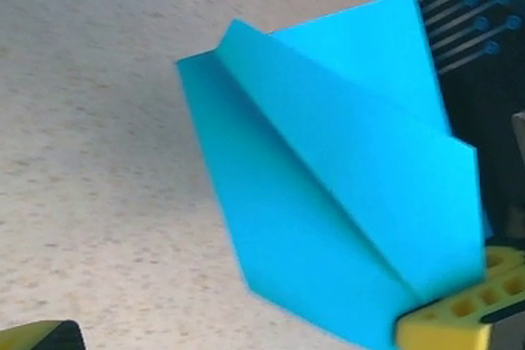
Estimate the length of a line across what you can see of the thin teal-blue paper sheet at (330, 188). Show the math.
Actual size ~ 9.6 cm
Edge pixels: (226, 223), (464, 144)
Size in pixels = sqrt((464 - 226)**2 + (223 - 144)**2) = 251 px
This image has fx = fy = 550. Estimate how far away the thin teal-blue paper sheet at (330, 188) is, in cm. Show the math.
Distance = focal length * actual size / size in pixels = 550 * 9.6 / 251 = 21.0 cm
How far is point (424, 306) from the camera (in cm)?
23.1
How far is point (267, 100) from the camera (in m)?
0.186
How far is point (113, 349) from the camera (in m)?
0.347
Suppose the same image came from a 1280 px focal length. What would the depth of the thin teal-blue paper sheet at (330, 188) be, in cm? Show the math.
Distance = focal length * actual size / size in pixels = 1280 * 9.6 / 251 = 49.0 cm
